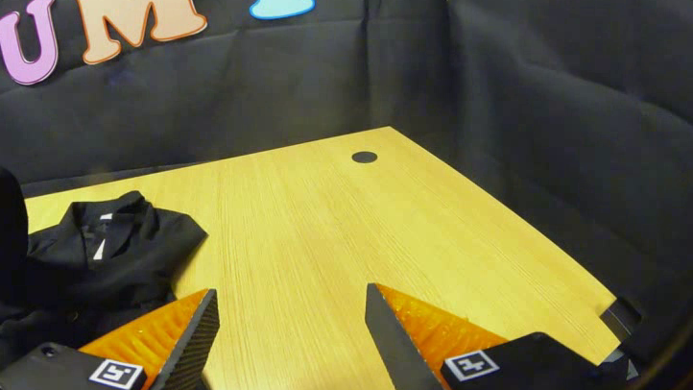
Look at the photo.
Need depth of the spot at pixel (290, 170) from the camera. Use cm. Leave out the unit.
61.7
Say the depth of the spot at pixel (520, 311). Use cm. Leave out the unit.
28.9
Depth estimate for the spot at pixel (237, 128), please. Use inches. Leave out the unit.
30.0
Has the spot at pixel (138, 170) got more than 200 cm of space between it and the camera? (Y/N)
N
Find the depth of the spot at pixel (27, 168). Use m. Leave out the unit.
0.607
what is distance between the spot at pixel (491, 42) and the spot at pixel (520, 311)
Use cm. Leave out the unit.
72.2
